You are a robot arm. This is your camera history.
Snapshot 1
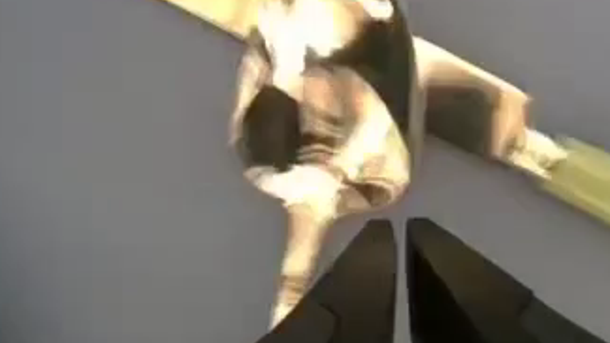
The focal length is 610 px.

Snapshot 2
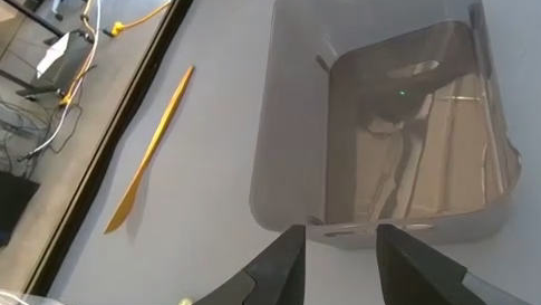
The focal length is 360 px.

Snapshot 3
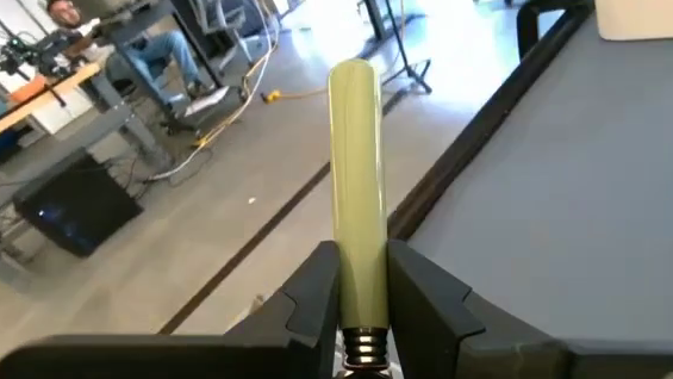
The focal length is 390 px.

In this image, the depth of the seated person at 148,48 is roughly 128 in.
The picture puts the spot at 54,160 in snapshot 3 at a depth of 101 in.
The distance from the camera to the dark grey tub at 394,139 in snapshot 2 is 11 in.
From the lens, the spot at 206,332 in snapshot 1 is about 7 in away.
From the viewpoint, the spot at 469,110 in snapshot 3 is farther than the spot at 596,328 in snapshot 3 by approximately 72 in.
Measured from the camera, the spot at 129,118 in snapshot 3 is 116 in away.
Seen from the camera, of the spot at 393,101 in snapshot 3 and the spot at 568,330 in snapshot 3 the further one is the spot at 393,101 in snapshot 3.
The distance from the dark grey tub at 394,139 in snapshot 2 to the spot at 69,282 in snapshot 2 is 15 in.
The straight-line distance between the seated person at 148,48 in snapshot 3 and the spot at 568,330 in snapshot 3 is 147 in.
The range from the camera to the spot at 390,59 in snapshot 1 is 5 in.
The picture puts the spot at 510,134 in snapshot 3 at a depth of 15 in.
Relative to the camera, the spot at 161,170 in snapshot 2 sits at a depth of 16 in.
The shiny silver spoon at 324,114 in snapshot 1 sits 5 in from the camera.
